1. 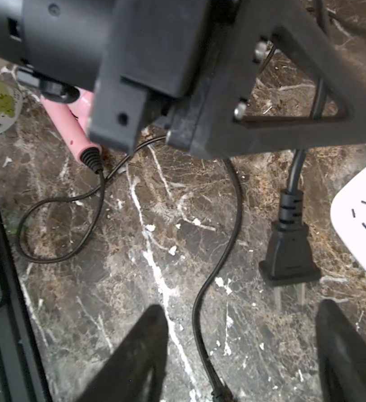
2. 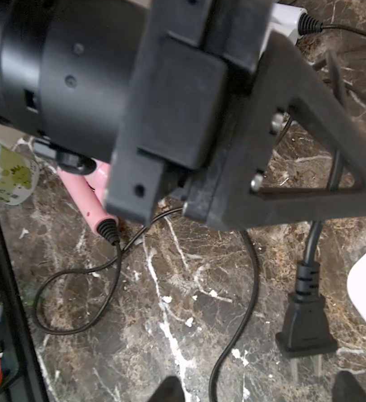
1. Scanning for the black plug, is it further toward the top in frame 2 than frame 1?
no
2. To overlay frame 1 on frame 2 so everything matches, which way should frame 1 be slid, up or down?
down
